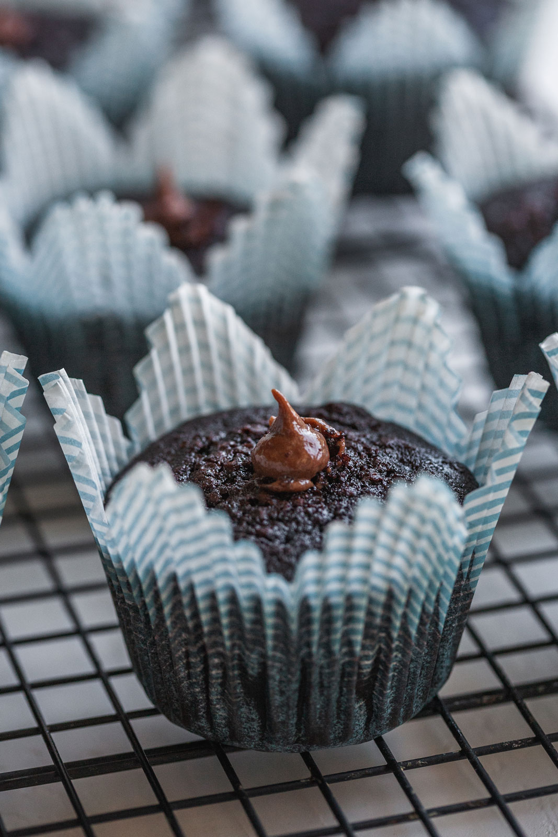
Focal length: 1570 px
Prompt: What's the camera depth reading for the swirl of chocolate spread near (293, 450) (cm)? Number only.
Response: 28.6

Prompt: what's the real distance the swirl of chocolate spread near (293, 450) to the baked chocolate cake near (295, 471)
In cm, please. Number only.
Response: 0.4

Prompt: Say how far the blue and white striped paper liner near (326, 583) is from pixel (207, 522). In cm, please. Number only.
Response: 2.3

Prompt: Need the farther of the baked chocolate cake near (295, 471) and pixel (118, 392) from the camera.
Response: pixel (118, 392)

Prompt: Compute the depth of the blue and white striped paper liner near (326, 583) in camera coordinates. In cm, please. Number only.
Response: 26.8

